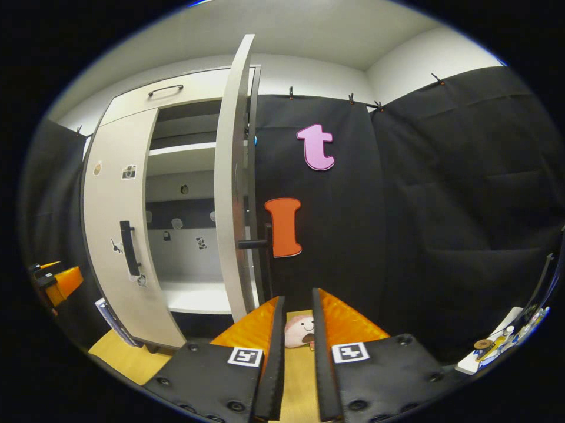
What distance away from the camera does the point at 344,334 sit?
7.4 cm

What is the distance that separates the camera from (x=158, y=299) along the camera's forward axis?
0.279 m

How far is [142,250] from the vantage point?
0.902 feet

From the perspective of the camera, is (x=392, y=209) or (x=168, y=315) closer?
(x=168, y=315)

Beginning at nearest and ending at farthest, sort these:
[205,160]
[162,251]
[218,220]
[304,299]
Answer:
[218,220]
[205,160]
[162,251]
[304,299]

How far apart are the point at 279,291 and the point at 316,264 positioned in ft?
0.727

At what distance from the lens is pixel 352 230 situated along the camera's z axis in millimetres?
825

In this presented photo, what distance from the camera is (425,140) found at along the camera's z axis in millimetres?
638

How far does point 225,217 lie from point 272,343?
0.114 meters

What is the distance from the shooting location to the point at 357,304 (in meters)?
0.805

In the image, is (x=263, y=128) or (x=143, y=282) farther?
(x=263, y=128)

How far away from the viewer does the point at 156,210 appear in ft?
1.901

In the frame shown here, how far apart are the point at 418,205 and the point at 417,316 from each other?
0.633 meters

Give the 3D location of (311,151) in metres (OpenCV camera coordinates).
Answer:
(0.128, -0.316, 0.821)

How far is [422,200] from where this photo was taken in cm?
68.6

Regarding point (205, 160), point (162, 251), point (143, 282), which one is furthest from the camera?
point (162, 251)

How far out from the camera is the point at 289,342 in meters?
0.530

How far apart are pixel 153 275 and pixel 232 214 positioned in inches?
10.94

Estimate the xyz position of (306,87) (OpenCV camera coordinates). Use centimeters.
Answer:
(13.6, -89.4, 93.8)

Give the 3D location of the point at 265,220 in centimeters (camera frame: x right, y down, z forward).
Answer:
(-7.1, 4.4, 79.3)

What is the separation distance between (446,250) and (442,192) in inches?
11.15

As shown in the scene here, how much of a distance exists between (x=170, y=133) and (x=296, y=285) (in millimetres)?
878
